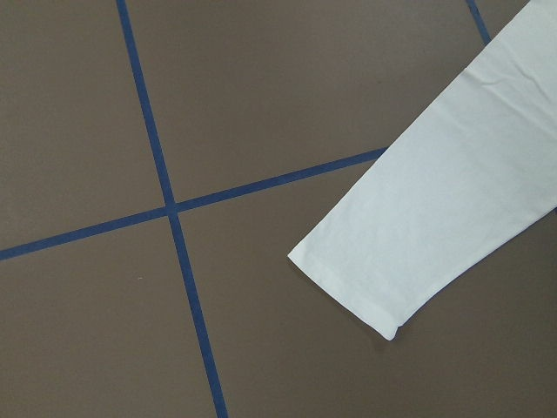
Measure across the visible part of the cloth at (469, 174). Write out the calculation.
Real size ≈ 16.3 cm
Endpoints: (414, 121), (525, 228)
Size in pixels = √((525 − 414)² + (228 − 121)²) = 154 px
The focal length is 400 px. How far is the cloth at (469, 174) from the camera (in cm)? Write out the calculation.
Depth = focal length × real size / size in pixels = 400 × 16.3 / 154 = 42.3 cm
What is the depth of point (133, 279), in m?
0.40
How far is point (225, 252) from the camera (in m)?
0.41
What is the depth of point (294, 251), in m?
0.41
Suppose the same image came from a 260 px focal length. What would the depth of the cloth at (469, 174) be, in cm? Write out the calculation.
Depth = focal length × real size / size in pixels = 260 × 16.3 / 154 = 27.5 cm
